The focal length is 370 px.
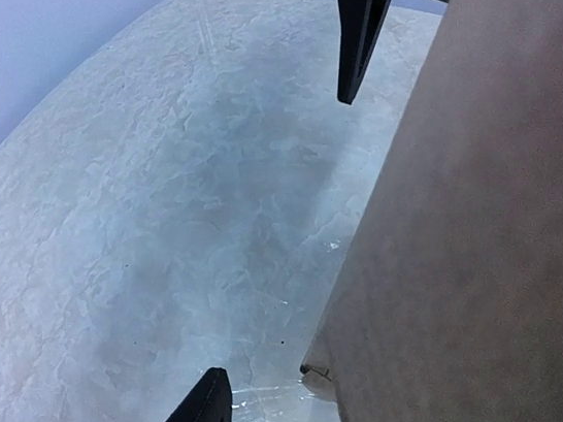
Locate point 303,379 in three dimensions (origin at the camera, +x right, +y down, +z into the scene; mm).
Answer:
(12, 94, 190)

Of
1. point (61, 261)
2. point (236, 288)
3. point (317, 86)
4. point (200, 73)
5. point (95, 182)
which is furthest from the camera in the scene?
point (200, 73)

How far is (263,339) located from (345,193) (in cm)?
12.1

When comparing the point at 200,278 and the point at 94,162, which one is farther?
the point at 94,162

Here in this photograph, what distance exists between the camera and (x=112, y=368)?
20.9cm

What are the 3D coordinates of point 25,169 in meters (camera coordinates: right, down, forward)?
(-0.287, -0.044, 0.337)

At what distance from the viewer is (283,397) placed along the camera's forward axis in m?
0.19

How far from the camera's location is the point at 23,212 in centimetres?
30.0

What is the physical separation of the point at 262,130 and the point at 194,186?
0.258 feet

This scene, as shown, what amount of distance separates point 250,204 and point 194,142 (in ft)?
0.30

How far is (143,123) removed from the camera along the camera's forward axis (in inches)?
13.62

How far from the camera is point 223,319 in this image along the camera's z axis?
0.22 metres

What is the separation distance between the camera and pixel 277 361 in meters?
0.20

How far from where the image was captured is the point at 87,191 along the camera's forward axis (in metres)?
0.30

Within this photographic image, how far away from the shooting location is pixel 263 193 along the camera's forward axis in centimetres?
27.6

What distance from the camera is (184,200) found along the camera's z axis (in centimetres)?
28.1

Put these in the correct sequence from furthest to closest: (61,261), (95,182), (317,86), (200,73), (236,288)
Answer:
1. (200,73)
2. (317,86)
3. (95,182)
4. (61,261)
5. (236,288)

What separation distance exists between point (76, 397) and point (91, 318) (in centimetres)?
5.9

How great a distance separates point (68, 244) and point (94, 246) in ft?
0.10

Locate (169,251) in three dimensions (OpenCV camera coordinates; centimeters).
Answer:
(-8.1, 2.9, 25.6)

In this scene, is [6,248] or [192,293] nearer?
[192,293]

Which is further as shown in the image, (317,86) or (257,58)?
(257,58)

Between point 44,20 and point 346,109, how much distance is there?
0.44 metres
